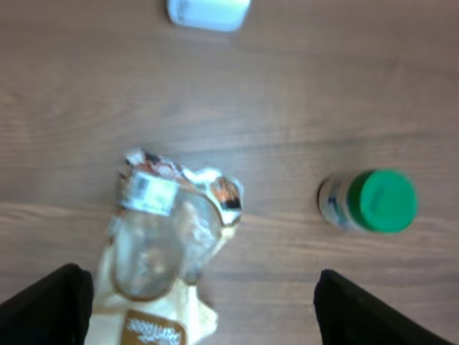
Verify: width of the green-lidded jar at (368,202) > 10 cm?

no

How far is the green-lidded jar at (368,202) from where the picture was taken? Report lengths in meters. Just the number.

0.311

